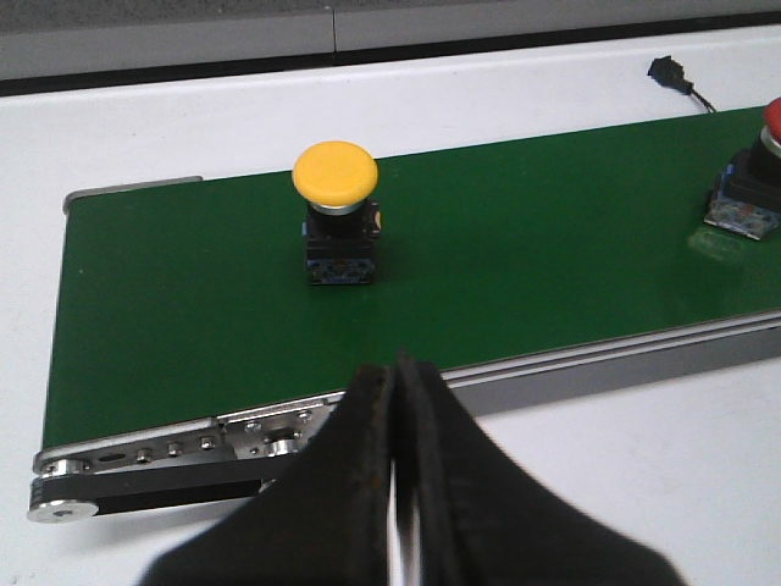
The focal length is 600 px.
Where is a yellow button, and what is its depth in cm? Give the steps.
Pixel: (334, 173)
Edges: (293, 173), (377, 173)
Span in pixels = 377 - 293 = 84 px
Actual span ~ 3.6 cm
Depth = focal length * actual span / span in pixels = 600 * 3.6 / 84 = 25.7 cm
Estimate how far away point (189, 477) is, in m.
0.275
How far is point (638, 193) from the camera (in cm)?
36.5
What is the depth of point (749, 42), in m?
0.575
